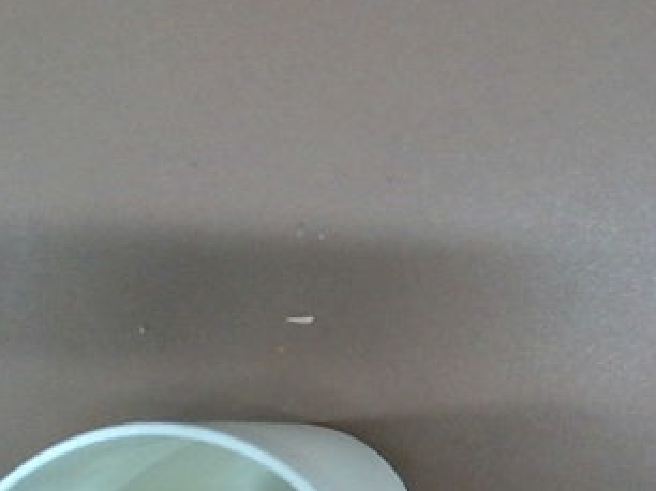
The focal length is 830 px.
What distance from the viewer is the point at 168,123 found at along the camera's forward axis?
0.211 metres

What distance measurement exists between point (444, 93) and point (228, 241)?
6.3 cm

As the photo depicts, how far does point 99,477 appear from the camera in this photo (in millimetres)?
166

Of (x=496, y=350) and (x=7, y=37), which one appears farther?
(x=7, y=37)

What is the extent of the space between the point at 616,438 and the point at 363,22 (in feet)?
0.385

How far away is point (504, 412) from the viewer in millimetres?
193

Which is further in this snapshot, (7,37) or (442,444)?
(7,37)

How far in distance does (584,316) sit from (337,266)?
0.060m

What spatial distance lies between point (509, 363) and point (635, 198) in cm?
5.0

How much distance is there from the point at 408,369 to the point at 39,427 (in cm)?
9.0

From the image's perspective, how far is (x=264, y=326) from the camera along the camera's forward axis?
0.204 m

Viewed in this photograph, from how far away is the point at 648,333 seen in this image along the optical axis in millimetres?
188

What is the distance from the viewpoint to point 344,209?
20.3 centimetres

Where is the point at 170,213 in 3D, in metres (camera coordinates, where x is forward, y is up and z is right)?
(0.209, 0.008, -0.037)

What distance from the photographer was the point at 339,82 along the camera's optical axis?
0.205m

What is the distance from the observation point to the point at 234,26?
0.210 m

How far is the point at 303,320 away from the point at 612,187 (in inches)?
3.18

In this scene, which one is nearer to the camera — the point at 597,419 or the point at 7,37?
the point at 597,419

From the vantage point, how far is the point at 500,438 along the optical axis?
19.2cm

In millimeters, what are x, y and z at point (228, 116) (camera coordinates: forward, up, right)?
(209, 31, -23)

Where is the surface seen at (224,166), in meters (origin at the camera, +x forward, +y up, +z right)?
(0.208, 0.019, -0.024)
